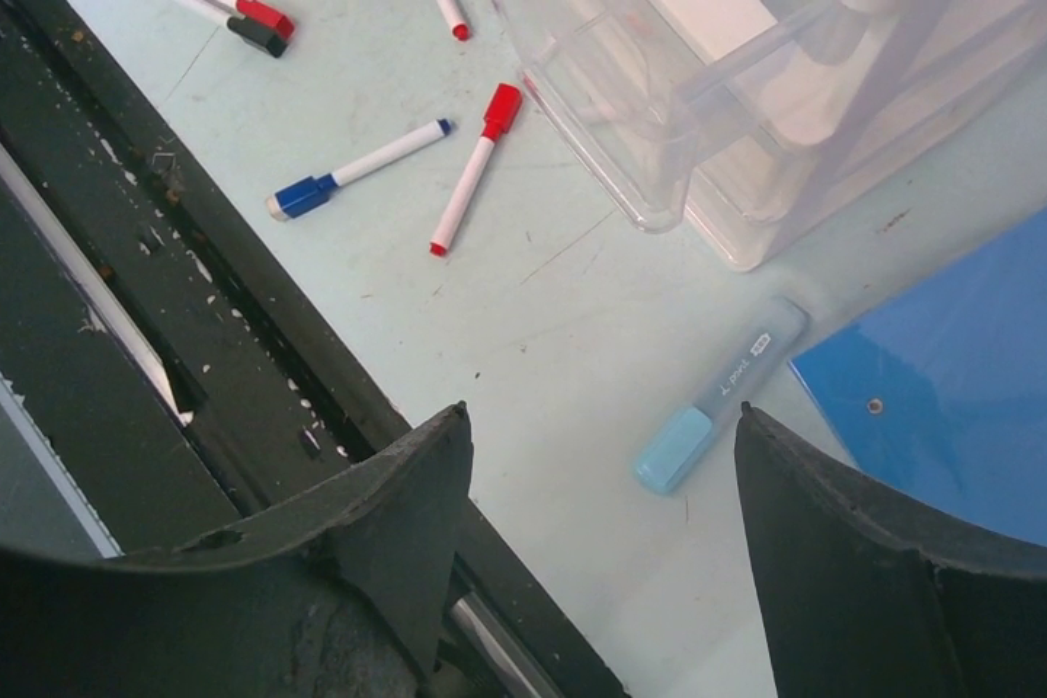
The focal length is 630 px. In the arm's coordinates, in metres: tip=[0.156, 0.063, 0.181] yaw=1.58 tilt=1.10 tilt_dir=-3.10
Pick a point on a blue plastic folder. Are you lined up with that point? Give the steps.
Blue plastic folder: pixel (1017, 388)
Going straight down, the gripper lands at: (624, 451)
Offset right in the picture ≈ 0.193 m
Offset up in the picture ≈ 0.029 m
Picture right, in the arm's axes = (cos(yaw), sin(yaw)) = (cos(1.58), sin(1.58)) = (-0.009, 1.000)
Picture up, in the arm's axes = (-sin(yaw), cos(yaw)) = (-1.000, -0.009)
Move = offset right × picture right + offset up × picture up = 0.193 × (-0.009, 1.000) + 0.029 × (-1.000, -0.009) = (-0.031, 0.193) m
Goal = tip + move = (0.156, 0.063) + (-0.031, 0.193) = (0.125, 0.256) m
Length of the move = √((-0.031)² + 0.193²) = 0.195 m
Lined up (within 0.02 m)? 0.195 ≥ 0.02, so no
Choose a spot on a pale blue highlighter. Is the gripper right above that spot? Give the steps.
Pale blue highlighter: pixel (682, 442)
Going straight down, the gripper lands at: (624, 451)
Offset right in the picture ≈ 0.029 m
Offset up in the picture ≈ 0.003 m
Picture right, in the arm's axes = (cos(yaw), sin(yaw)) = (cos(1.58), sin(1.58)) = (-0.009, 1.000)
Picture up, in the arm's axes = (-sin(yaw), cos(yaw)) = (-1.000, -0.009)
Move = offset right × picture right + offset up × picture up = 0.029 × (-0.009, 1.000) + 0.003 × (-1.000, -0.009) = (-0.003, 0.029) m
Goal = tip + move = (0.156, 0.063) + (-0.003, 0.029) = (0.153, 0.092) m
Length of the move = √((-0.003)² + 0.029²) = 0.029 m
Lined up (within 0.02 m)? 0.029 ≥ 0.02, so no
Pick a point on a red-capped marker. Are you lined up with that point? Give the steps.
Red-capped marker: pixel (506, 101)
Going straight down, the gripper lands at: (624, 451)
Offset right in the picture ≈ -0.065 m
Offset up in the picture ≈ 0.193 m
Picture right, in the arm's axes = (cos(yaw), sin(yaw)) = (cos(1.58), sin(1.58)) = (-0.009, 1.000)
Picture up, in the arm's axes = (-sin(yaw), cos(yaw)) = (-1.000, -0.009)
Move = offset right × picture right + offset up × picture up = -0.065 × (-0.009, 1.000) + 0.193 × (-1.000, -0.009) = (-0.192, -0.067) m
Goal = tip + move = (0.156, 0.063) + (-0.192, -0.067) = (-0.036, -0.004) m
Length of the move = √((-0.192)² + (-0.067)²) = 0.203 m
Lined up (within 0.02 m)? 0.203 ≥ 0.02, so no
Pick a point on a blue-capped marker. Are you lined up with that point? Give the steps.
Blue-capped marker: pixel (306, 195)
Going straight down, the gripper lands at: (624, 451)
Offset right in the picture ≈ -0.176 m
Offset up in the picture ≈ 0.139 m
Picture right, in the arm's axes = (cos(yaw), sin(yaw)) = (cos(1.58), sin(1.58)) = (-0.009, 1.000)
Picture up, in the arm's axes = (-sin(yaw), cos(yaw)) = (-1.000, -0.009)
Move = offset right × picture right + offset up × picture up = -0.176 × (-0.009, 1.000) + 0.139 × (-1.000, -0.009) = (-0.137, -0.177) m
Goal = tip + move = (0.156, 0.063) + (-0.137, -0.177) = (0.019, -0.114) m
Length of the move = √((-0.137)² + (-0.177)²) = 0.224 m
Lined up (within 0.02 m)? 0.224 ≥ 0.02, so no
